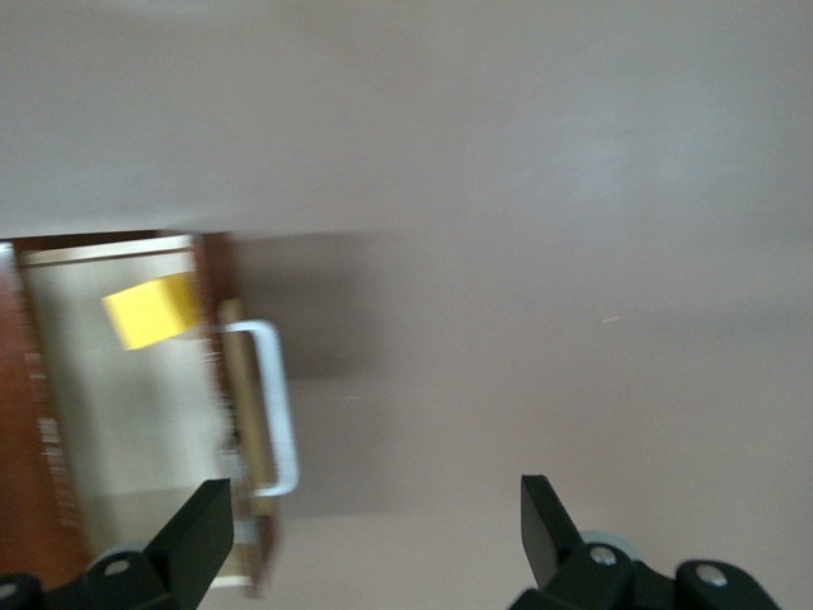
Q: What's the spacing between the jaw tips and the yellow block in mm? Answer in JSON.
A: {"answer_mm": 304}
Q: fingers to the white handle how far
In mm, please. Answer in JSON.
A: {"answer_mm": 290}
